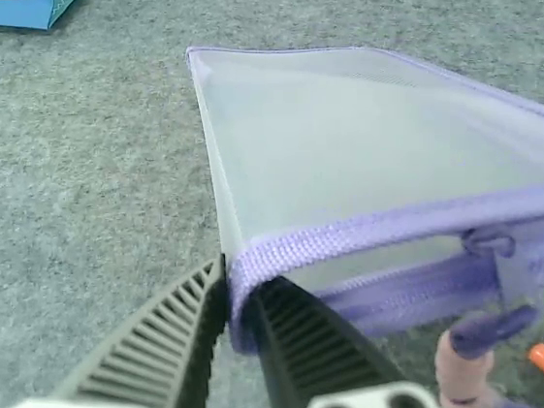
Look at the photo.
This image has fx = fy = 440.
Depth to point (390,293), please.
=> 12.3 centimeters
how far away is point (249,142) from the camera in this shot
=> 20.9 centimeters
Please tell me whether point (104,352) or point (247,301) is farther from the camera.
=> Point (247,301)
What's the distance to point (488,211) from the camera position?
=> 11.0 centimeters
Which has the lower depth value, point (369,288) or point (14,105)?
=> Point (369,288)
